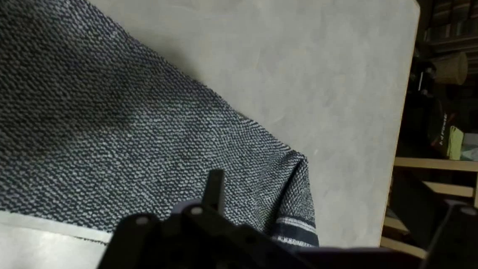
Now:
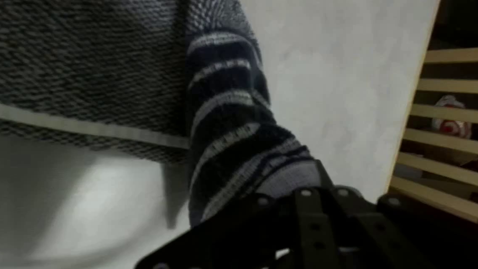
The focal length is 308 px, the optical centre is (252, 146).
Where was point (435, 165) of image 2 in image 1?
[392, 242]
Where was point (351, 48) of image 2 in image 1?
[355, 183]
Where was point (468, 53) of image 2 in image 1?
[408, 160]
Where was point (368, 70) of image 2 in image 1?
[363, 195]
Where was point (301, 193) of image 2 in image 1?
on the gripper
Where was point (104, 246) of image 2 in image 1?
out of view
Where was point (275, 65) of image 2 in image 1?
[320, 200]
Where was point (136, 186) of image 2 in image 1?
out of view
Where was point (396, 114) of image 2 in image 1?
[378, 219]
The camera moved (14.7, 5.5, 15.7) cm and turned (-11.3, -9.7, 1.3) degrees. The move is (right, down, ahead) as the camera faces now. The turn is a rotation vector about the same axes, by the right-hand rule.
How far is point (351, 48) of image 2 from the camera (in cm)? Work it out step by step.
In image 1: (355, 183)
Lens distortion: small
Without the rotation = (355, 183) rotated by (11.3, 9.7, -1.3) degrees = (417, 119)
Parallax in y = 119 - 48 = 71 px
Pixels from centre = 119 - 146 = -27 px
Depth = (focal length * move down - pixels from centre * move ahead) / parallax = (308 * 5.5 - (-27) * 15.7) / 71 = (1694 - (-423.9)) / 71 = 2117.9 / 71 = 29.8 cm
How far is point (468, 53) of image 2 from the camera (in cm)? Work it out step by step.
In image 1: (408, 160)
Lens distortion: small
Without the rotation = (408, 160) rotated by (11.3, 9.7, -1.3) degrees = (483, 92)
Parallax in y = 92 - 53 = 39 px
Pixels from centre = 92 - 146 = -54 px
Depth = (focal length * move down - pixels from centre * move ahead) / parallax = (308 * 5.5 - (-54) * 15.7) / 39 = (1694 - (-847.8)) / 39 = 2541.8 / 39 = 65.2 cm
